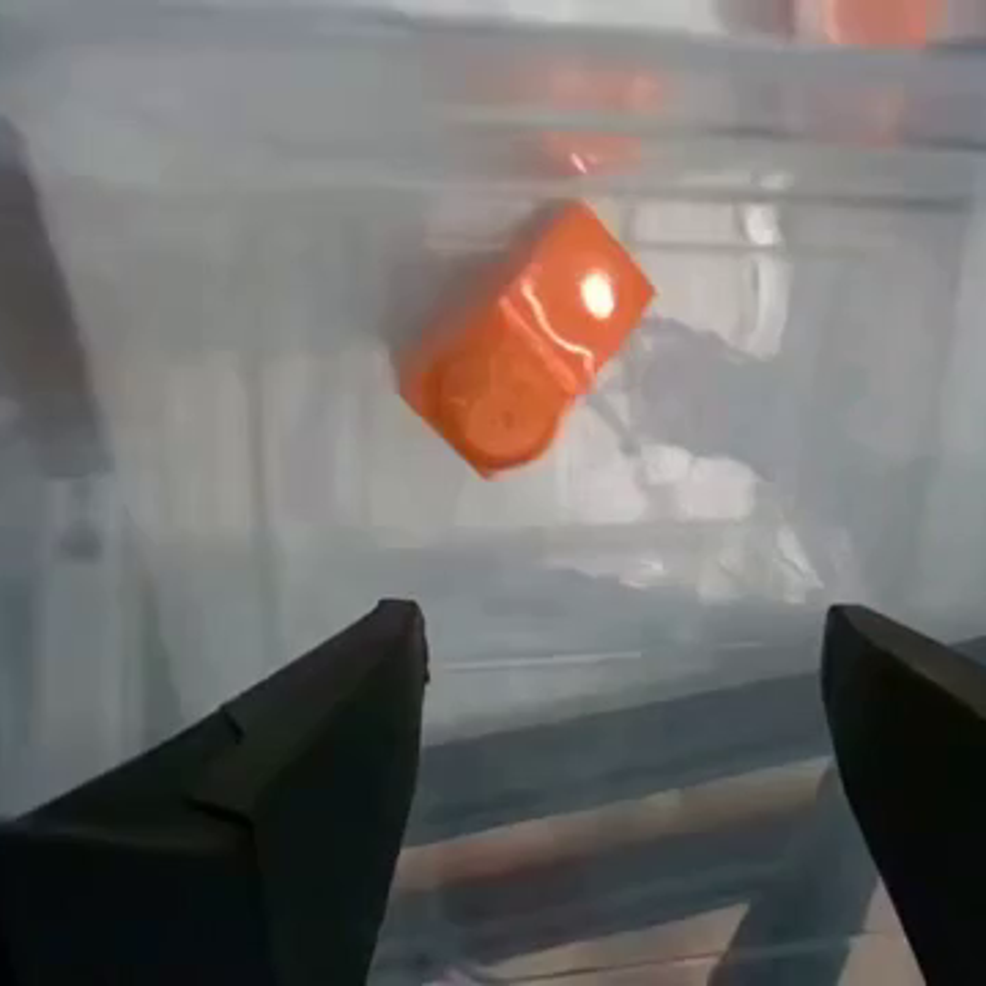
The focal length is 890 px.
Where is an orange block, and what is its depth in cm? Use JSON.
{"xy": [502, 368], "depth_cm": 19.5}
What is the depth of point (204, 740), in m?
0.07
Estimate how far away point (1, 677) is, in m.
0.25
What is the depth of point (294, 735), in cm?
6.8
